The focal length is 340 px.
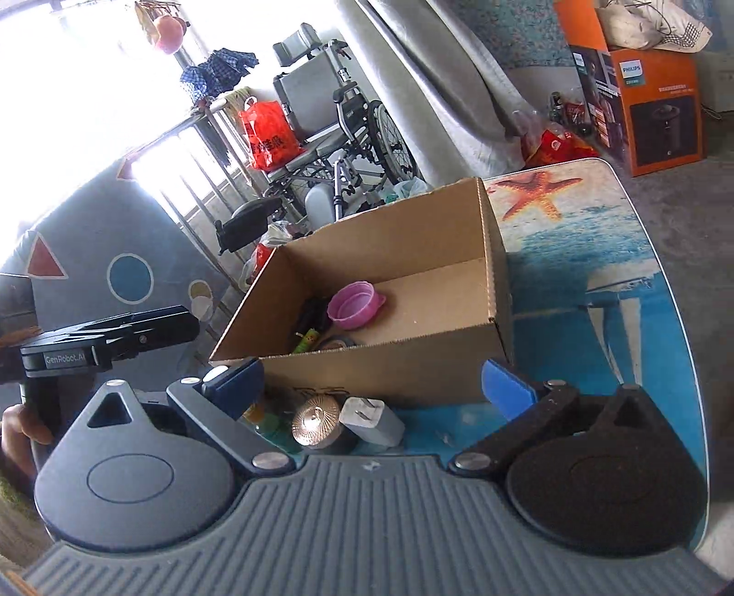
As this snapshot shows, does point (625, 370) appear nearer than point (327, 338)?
Yes

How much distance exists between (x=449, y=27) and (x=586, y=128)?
39.25 inches

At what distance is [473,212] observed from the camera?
1.340 feet

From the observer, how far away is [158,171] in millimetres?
1399

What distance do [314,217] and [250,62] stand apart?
0.94 m

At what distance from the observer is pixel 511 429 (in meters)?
0.07

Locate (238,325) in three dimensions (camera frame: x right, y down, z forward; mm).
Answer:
(-163, 54, 391)

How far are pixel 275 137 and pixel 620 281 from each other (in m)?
1.45

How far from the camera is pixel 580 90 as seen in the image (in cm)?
144.6

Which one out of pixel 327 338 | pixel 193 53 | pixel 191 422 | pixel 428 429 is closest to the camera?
pixel 191 422

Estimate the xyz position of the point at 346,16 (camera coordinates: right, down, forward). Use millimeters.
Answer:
(-98, -981, 993)

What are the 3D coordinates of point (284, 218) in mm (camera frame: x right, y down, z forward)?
(-428, -302, 1603)

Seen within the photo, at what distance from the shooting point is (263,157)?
1.43 m

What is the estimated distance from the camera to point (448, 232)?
1.433ft

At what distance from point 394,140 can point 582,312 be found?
147.4 cm

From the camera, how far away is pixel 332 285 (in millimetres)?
539

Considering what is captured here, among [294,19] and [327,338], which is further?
[294,19]

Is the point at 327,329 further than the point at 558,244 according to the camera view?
Yes

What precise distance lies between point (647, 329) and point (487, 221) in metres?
0.20

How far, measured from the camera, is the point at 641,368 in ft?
0.77

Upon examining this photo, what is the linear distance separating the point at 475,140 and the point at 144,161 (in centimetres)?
151.6

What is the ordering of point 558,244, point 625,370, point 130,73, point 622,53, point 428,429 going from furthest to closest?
point 130,73 → point 622,53 → point 558,244 → point 428,429 → point 625,370

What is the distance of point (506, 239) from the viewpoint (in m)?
0.46
